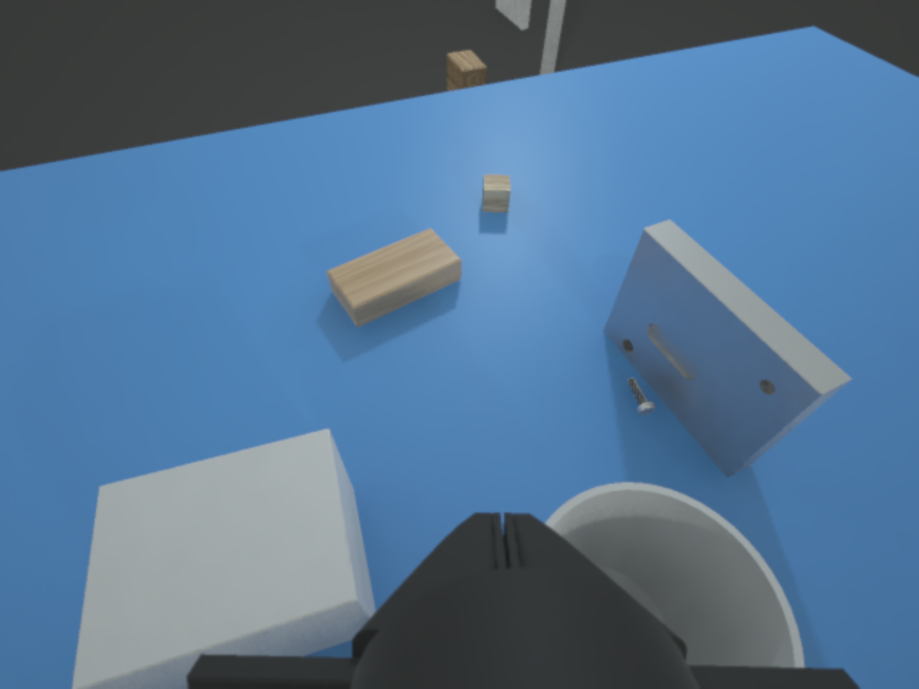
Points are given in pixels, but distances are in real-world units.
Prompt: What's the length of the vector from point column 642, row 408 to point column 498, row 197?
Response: 24 centimeters

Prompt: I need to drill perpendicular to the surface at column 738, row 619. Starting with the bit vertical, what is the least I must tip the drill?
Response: 87°

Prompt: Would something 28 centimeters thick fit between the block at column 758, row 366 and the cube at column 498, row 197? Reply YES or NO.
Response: NO

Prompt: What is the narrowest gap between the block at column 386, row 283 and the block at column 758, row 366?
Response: 12 centimeters

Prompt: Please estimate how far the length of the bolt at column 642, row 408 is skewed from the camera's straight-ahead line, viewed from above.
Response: 15°

